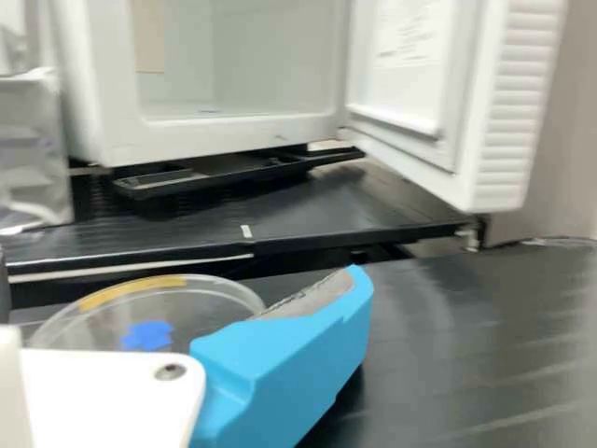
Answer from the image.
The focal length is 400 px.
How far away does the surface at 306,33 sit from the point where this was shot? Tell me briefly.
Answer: 20.9 inches, roughly.
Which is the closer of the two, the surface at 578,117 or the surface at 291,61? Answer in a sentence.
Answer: It's the surface at 578,117.
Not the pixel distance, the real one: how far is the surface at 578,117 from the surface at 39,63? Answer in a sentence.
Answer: My estimate is 18.6 inches.
